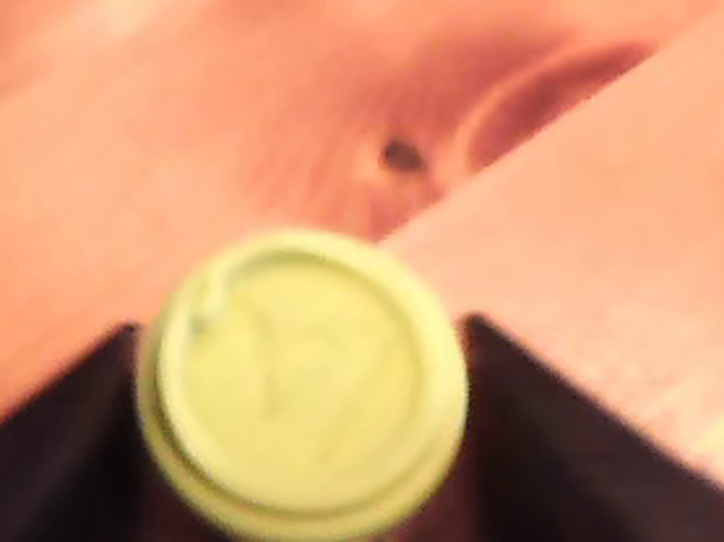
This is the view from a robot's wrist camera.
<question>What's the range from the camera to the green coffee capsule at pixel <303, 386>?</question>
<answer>10.7 centimetres</answer>
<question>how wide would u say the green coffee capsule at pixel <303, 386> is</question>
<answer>2.9 centimetres</answer>
